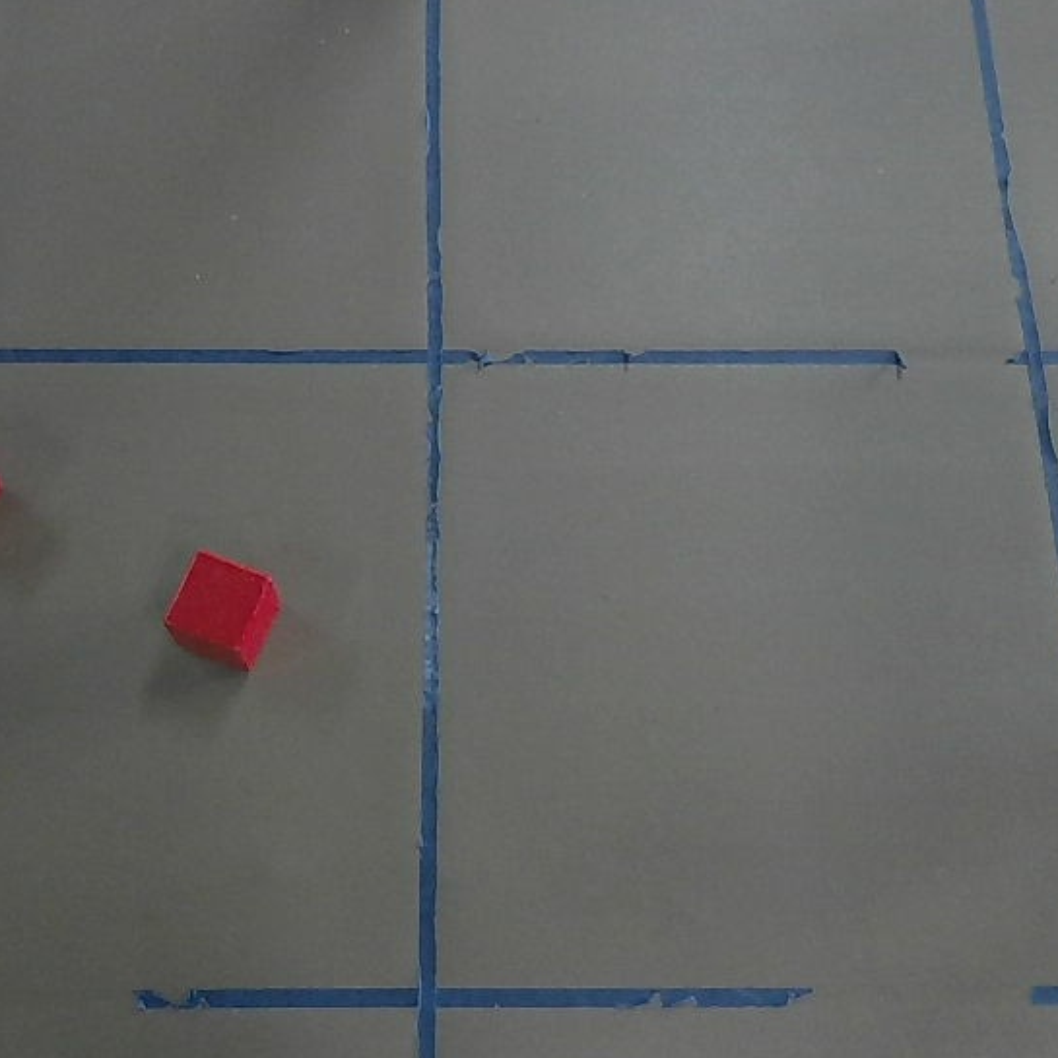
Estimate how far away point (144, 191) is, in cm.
94.1
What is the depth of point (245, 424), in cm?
88.5
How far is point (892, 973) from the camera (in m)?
0.77
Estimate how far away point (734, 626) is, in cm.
83.3
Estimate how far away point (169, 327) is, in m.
0.90
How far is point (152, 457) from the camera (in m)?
0.87
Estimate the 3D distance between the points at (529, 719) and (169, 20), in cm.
57.4
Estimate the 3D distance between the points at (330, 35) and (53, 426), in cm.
35.4
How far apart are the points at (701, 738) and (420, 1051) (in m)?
0.24
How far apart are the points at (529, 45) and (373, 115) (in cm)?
12.6
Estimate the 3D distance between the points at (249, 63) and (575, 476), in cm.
39.3
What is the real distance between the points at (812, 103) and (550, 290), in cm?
24.6
